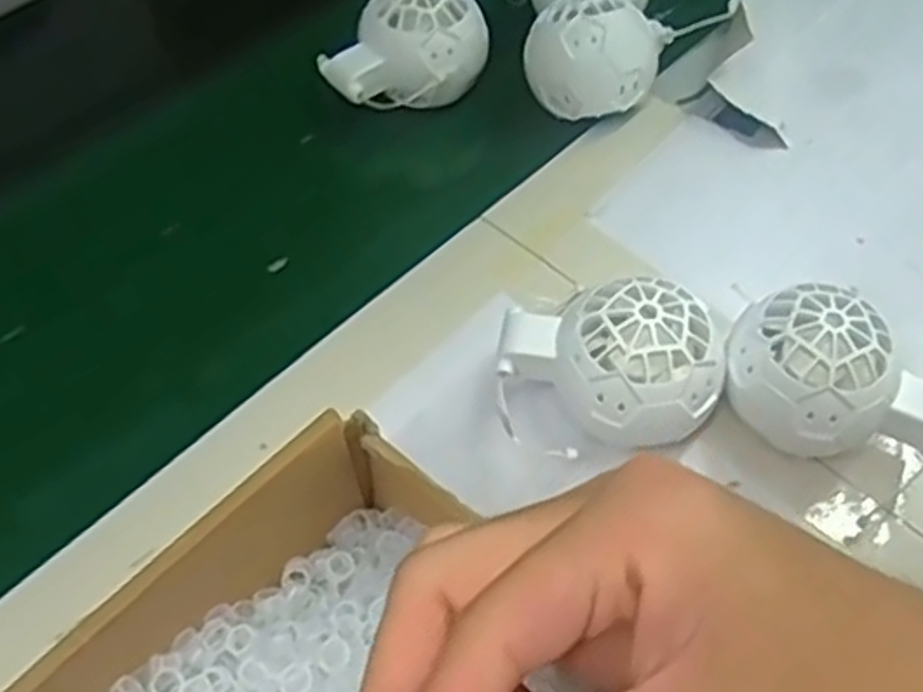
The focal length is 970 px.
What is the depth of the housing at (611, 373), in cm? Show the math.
Edge pixels: (495, 367), (725, 367)
True size ≈ 8.5 cm
Size in the image = 725 - 495 = 230 px
Distance = focal length * true size / size in the image = 970 * 8.5 / 230 = 35.8 cm
